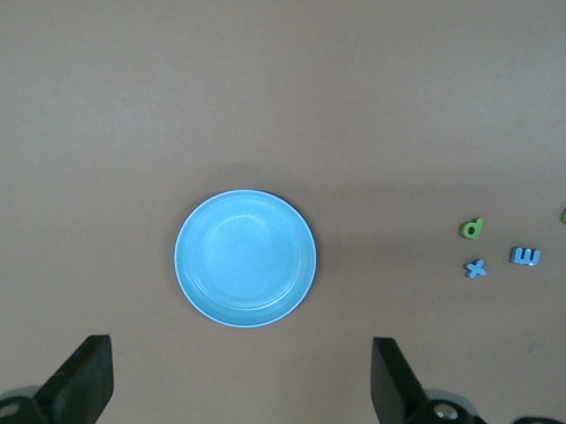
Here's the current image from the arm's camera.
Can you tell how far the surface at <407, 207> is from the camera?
The camera is 64.7 centimetres from the surface at <407, 207>.
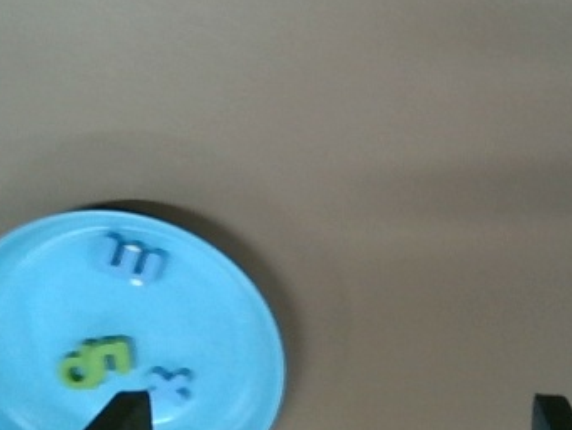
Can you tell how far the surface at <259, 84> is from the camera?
The camera is 37.1 centimetres from the surface at <259, 84>.
